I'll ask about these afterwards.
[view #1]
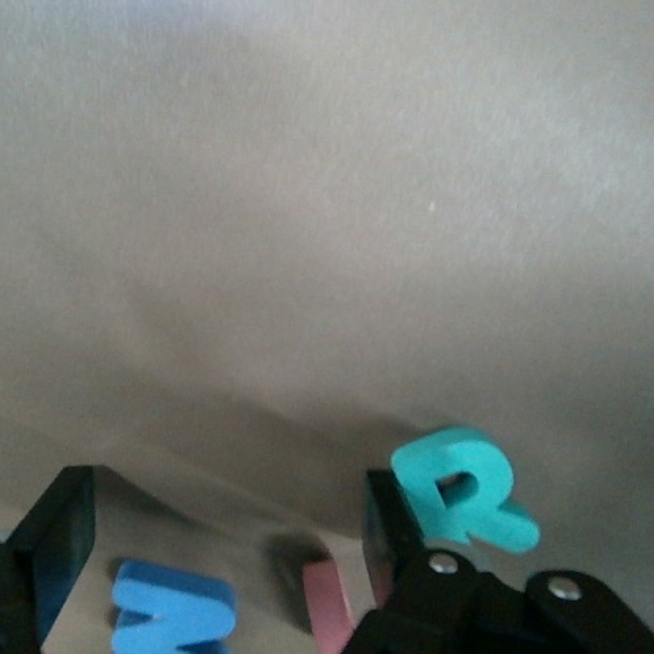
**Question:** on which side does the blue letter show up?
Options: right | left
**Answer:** left

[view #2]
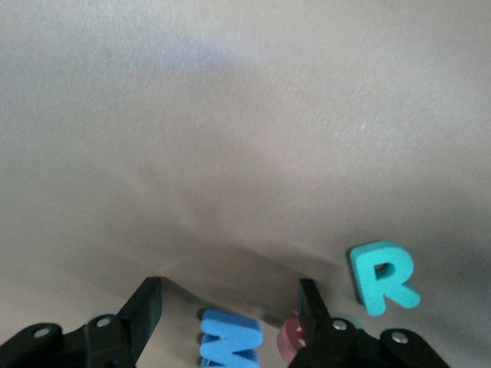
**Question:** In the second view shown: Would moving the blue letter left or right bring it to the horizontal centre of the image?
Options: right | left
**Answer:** left

